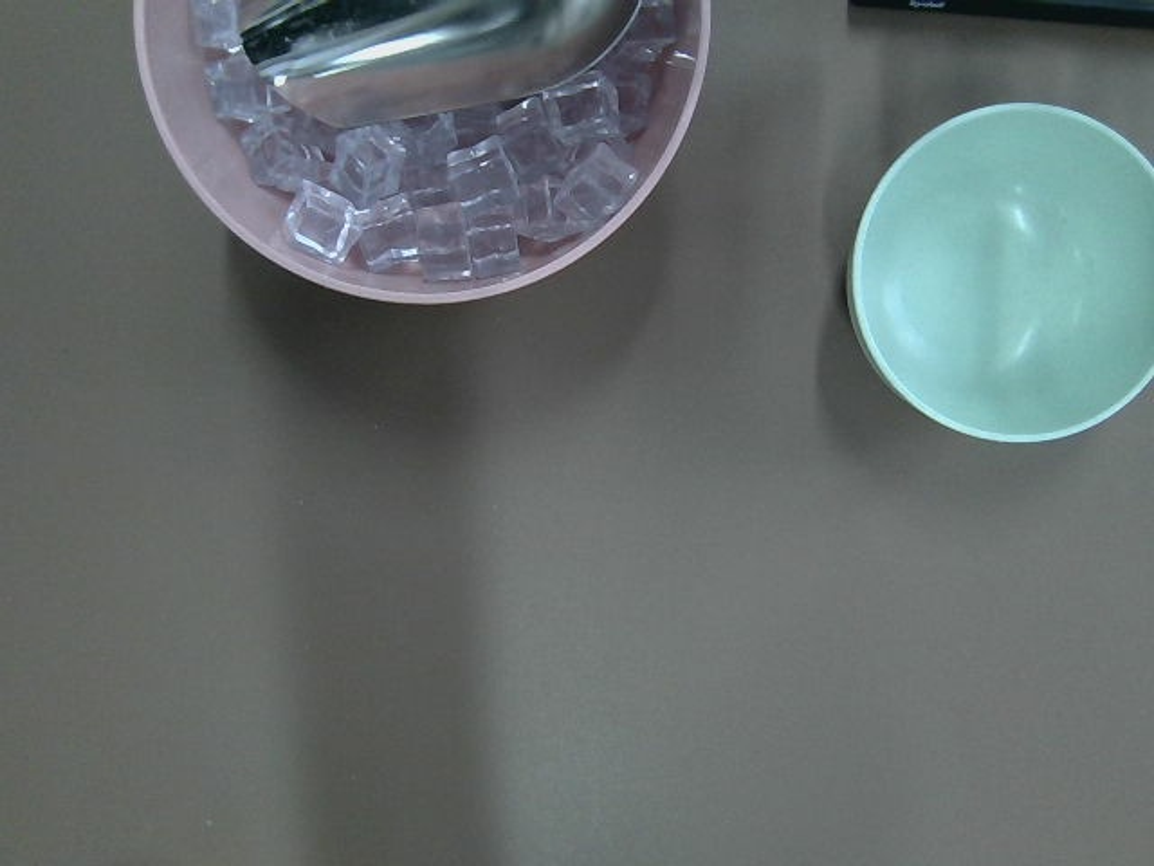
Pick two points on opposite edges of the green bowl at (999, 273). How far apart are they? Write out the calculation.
Physical span ≈ 13.6 cm
Opposite edges: (1000, 105), (1000, 441)
Span in the image = 441 - 105 = 336 px
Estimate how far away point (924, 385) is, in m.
0.370
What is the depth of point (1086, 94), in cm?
39.2
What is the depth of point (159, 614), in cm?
39.4
